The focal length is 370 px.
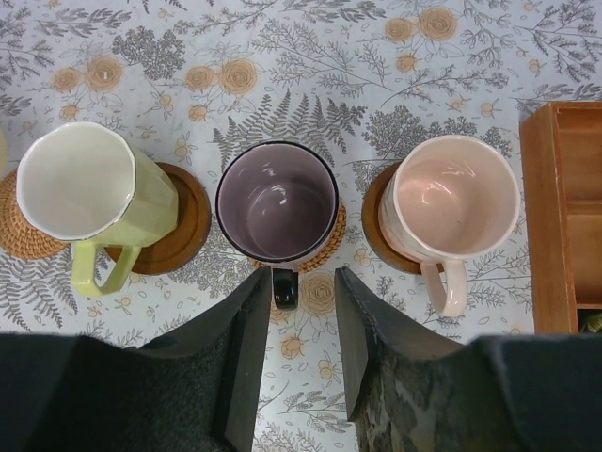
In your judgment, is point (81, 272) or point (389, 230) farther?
point (389, 230)

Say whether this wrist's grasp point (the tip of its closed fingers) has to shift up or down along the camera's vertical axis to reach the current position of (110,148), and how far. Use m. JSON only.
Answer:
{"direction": "up", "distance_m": 0.080}

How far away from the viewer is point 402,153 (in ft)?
1.18

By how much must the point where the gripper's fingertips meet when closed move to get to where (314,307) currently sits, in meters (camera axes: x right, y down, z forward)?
(0.010, 0.053, 0.192)

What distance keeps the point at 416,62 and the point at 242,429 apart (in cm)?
38.5

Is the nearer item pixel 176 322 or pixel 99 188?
pixel 99 188

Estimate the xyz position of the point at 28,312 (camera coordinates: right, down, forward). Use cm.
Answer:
(-26.7, 7.9, 35.3)

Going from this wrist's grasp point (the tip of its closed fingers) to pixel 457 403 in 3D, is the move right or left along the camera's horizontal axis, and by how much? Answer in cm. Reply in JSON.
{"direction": "right", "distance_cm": 1.7}

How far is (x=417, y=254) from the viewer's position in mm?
283

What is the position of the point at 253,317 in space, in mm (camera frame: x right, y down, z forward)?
(-14, 24, 100)

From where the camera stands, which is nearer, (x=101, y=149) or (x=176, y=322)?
(x=101, y=149)

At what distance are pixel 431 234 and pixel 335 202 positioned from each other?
12.4 cm

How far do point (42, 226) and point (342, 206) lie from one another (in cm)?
23.8

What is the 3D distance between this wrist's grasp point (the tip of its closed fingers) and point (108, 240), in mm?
174

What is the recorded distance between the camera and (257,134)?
0.37m

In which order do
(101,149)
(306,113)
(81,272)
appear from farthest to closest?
(306,113) → (101,149) → (81,272)

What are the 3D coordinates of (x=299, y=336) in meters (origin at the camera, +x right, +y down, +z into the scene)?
(-0.004, 0.097, 0.337)

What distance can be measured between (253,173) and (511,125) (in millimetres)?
259

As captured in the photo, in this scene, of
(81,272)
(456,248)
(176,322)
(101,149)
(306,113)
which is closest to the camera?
(81,272)

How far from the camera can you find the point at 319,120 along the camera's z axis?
370 millimetres

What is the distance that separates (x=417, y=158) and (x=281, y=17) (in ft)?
0.78

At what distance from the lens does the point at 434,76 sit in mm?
372

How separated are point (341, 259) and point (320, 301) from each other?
0.04 metres

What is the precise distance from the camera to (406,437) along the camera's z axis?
0.188 feet

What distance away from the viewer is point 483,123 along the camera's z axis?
36.2 cm

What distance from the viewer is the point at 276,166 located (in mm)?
304

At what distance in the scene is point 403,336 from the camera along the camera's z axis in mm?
80
